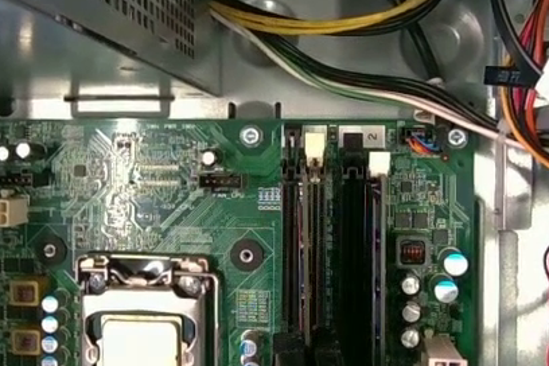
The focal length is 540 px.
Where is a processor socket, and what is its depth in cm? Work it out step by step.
Position in the image: (150, 306)
Edges: (82, 341), (218, 336)
Span in pixels = √((218 − 82)² + (341 − 336)²) = 136 px
Actual span ≈ 4.9 cm
Depth = focal length × actual span ÷ span in pixels = 540 × 4.9 ÷ 136 = 19.5 cm
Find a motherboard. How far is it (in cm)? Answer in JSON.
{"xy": [54, 276], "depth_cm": 20.0}
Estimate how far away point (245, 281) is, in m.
0.193
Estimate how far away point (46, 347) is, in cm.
19.2
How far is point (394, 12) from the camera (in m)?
0.162
